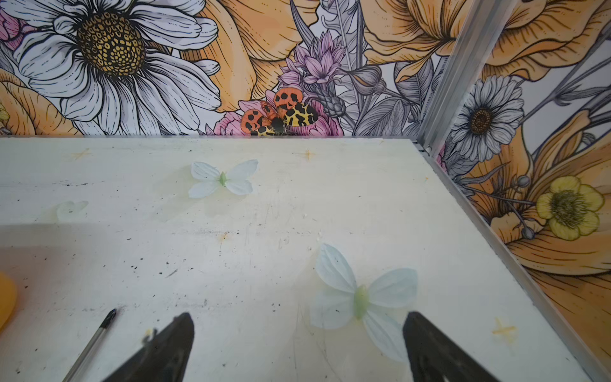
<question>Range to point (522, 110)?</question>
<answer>Approximately 31 cm.</answer>
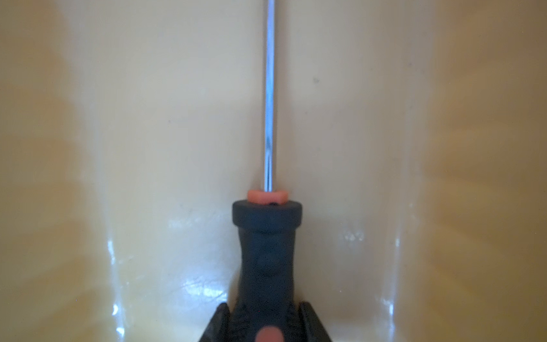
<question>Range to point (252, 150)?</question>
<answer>Approximately 9 cm.</answer>
